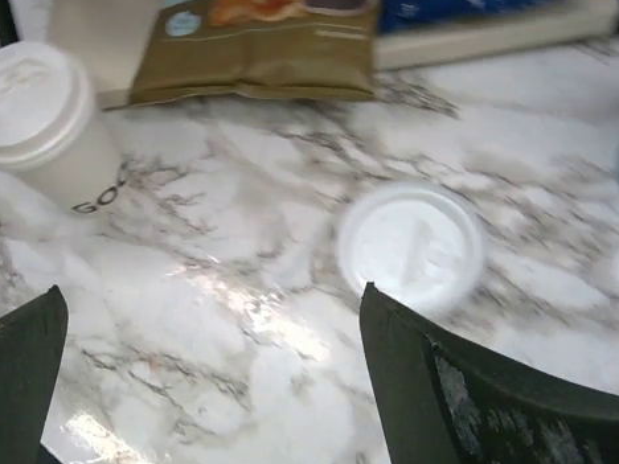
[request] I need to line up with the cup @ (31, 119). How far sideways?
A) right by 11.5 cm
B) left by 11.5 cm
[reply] B)
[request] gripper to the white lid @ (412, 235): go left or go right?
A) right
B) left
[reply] A)
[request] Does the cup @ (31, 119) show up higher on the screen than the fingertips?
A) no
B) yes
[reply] B)
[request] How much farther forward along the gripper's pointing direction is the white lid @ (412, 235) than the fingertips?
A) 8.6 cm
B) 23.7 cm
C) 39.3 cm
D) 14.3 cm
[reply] D)
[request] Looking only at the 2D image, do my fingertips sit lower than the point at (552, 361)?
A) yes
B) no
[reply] B)
